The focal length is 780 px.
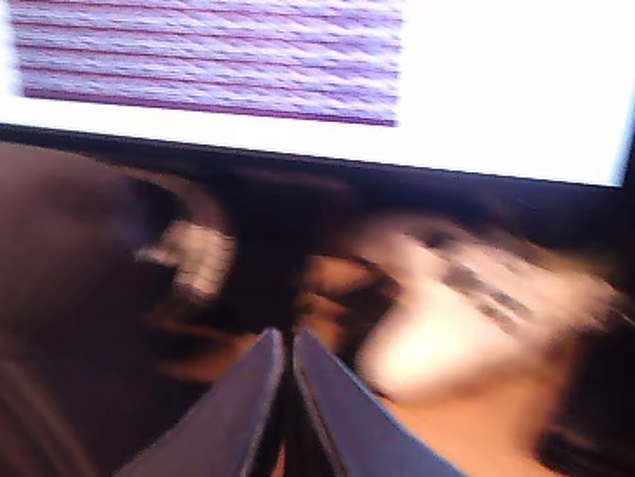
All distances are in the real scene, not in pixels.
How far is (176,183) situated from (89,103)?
0.139 meters

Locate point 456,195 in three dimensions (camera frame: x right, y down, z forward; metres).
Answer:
(0.101, -0.031, 0.577)

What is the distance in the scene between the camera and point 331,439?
0.095 meters

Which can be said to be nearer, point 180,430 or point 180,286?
point 180,430

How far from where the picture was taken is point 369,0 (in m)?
0.416

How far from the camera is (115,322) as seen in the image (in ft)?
1.190

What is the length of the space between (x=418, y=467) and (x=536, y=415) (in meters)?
0.397

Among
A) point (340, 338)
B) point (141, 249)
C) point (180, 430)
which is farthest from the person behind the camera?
point (340, 338)

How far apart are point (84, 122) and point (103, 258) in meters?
0.174

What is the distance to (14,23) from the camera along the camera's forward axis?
1.564 feet

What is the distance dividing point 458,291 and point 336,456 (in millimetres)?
397

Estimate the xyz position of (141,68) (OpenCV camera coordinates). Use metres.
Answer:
(-0.107, -0.104, 0.471)

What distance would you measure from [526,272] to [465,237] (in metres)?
0.045

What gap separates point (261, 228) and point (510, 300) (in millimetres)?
199

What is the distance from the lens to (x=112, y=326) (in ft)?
1.179

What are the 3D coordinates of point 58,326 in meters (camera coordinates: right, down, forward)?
(-0.108, 0.036, 0.325)

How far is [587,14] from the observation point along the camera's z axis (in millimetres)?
393

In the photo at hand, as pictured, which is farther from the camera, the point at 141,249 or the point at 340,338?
the point at 340,338

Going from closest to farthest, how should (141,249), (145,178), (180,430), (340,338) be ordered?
(180,430) < (141,249) < (340,338) < (145,178)

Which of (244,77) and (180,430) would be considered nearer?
(180,430)

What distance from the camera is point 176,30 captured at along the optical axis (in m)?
0.452

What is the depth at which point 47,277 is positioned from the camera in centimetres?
32.8

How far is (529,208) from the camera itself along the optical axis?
0.525 meters
